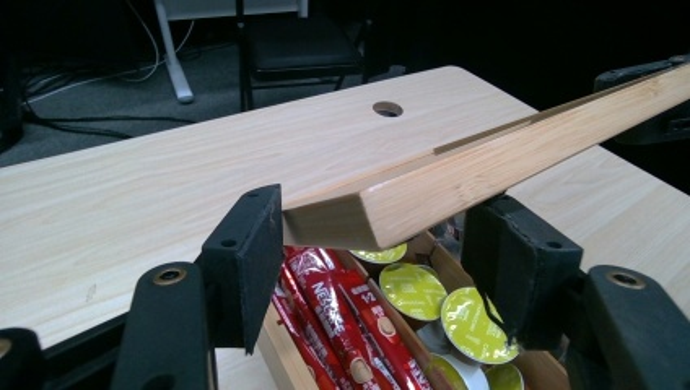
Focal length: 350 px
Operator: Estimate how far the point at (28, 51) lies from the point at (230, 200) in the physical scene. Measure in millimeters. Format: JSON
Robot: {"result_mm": 1909}
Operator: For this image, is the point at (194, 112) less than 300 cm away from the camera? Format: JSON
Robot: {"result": true}
